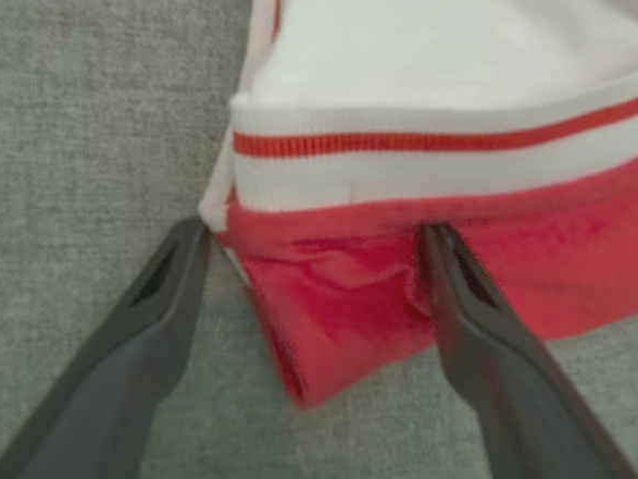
Estimate how far from the lens the spot at (x=28, y=22) is.
Approximately 8.8 cm.
So how far away from us is the spot at (x=14, y=253) in this picture?
It's 8.6 cm away.
The garment at (x=580, y=193) — depth?
Close to 11.1 cm.
How far do you reckon the garment at (x=580, y=193) is from the spot at (x=123, y=302)?
About 9.1 cm.
The spot at (x=237, y=188) is how far from the camera?
That's 9.2 cm.
Who is nearer to the camera, the spot at (x=527, y=150) or the spot at (x=123, y=302)?
The spot at (x=123, y=302) is the nearer one.
Quick one: depth of the spot at (x=247, y=379)?
Depth: 9.6 cm.
